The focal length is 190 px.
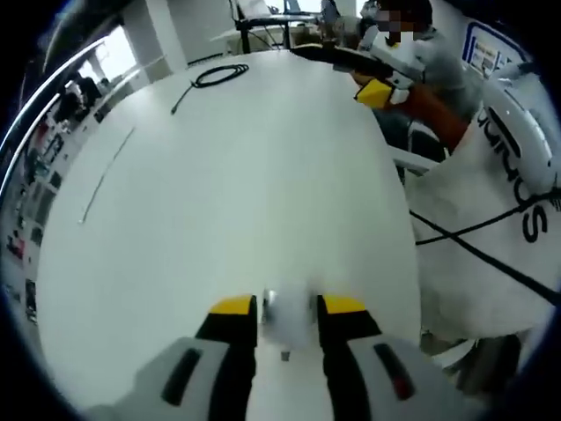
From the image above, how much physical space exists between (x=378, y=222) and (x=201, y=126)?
318 mm

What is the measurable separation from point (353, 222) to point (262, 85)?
0.352m

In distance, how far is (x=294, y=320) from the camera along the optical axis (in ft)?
0.356

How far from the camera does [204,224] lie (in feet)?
0.643

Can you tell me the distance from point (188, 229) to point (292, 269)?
0.126 metres

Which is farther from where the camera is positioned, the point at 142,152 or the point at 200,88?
the point at 200,88

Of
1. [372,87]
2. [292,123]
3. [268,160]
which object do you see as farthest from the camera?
[292,123]

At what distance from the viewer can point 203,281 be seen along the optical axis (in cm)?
16.5

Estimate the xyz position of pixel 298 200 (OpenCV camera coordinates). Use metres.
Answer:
(0.020, -0.011, 0.197)

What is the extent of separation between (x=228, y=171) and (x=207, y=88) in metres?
0.339

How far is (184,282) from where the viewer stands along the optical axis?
0.166 metres

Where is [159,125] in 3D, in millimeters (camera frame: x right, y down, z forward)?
(-279, -195, 329)

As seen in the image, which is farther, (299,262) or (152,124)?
(152,124)

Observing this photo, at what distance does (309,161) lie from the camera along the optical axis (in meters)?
0.221

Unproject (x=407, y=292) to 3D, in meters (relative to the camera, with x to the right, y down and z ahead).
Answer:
(0.122, 0.080, 0.135)

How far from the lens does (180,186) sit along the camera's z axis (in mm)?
228

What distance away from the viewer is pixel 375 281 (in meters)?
0.147

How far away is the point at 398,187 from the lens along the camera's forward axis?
0.627 ft

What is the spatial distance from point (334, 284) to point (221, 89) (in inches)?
18.11

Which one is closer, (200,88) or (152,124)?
(152,124)

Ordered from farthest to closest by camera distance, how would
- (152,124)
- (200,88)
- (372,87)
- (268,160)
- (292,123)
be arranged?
(200,88) > (152,124) > (292,123) > (268,160) > (372,87)

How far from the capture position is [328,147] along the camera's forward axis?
0.230 meters

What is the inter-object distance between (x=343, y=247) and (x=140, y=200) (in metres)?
0.287
